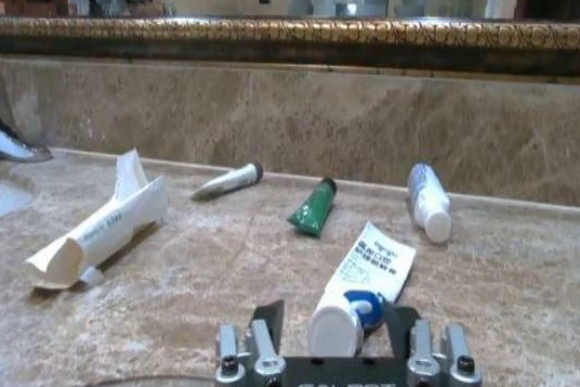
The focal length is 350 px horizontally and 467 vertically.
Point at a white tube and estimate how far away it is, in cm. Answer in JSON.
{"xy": [136, 204], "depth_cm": 33.2}
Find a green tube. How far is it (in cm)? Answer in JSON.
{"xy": [310, 217], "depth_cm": 37.4}
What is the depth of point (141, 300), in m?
0.264
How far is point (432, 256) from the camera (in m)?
0.340
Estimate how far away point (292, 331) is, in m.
0.246
